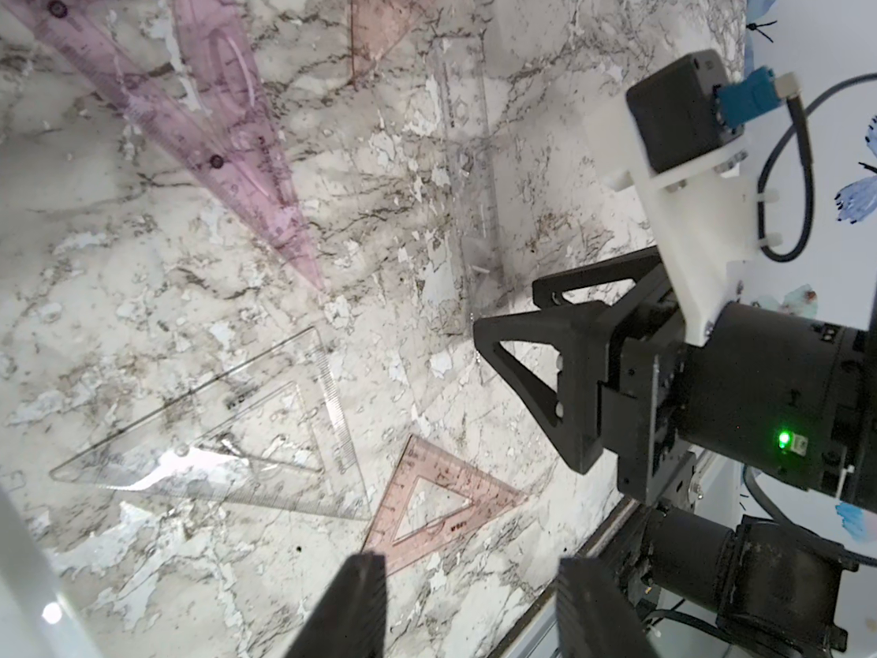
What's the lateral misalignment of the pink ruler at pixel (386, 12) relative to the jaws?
Around 0.033 m to the left.
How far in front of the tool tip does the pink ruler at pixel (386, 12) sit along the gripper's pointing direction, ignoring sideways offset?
Estimated 0.173 m.
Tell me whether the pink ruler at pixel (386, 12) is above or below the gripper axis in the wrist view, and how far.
0.082 m up in the tool frame.
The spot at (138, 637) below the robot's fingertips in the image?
Yes.
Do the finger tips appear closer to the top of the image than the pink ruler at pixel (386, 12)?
No.
